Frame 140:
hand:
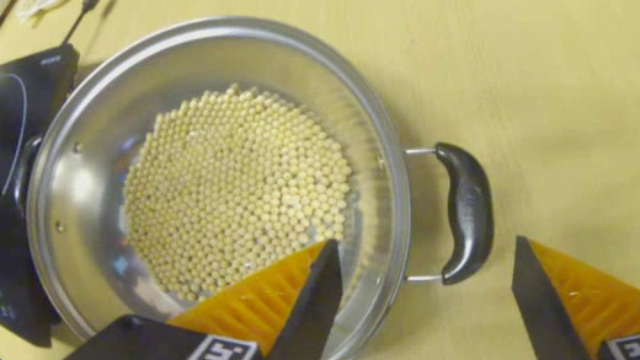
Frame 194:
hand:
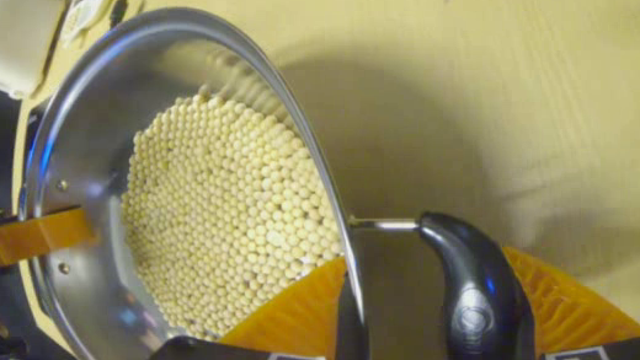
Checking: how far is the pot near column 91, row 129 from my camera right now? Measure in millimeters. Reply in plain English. The distance from the camera to the pot near column 91, row 129 is 251 mm.
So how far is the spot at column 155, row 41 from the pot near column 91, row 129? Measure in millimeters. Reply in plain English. The spot at column 155, row 41 and the pot near column 91, row 129 are 102 mm apart.
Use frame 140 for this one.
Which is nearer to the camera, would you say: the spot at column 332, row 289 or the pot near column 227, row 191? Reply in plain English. Looking at the spot at column 332, row 289 and the pot near column 227, row 191, what sits nearer the lens is the spot at column 332, row 289.
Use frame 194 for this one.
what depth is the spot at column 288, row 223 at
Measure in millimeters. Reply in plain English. Seen from the camera, the spot at column 288, row 223 lies at a depth of 205 mm.
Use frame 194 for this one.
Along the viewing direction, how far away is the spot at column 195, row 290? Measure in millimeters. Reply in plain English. Looking through the camera, the spot at column 195, row 290 is about 232 mm away.
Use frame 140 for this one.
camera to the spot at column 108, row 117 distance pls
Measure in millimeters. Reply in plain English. The spot at column 108, row 117 lies at roughly 287 mm from the camera.
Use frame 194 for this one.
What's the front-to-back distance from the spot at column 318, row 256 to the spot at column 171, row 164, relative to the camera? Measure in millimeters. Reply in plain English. The spot at column 171, row 164 is farther from the camera than the spot at column 318, row 256 by 58 mm.
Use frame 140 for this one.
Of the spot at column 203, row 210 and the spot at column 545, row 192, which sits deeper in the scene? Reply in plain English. When the spot at column 203, row 210 and the spot at column 545, row 192 are compared by camera distance, the farther is the spot at column 203, row 210.
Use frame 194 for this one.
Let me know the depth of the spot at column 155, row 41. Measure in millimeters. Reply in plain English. The camera is separated from the spot at column 155, row 41 by 198 mm.
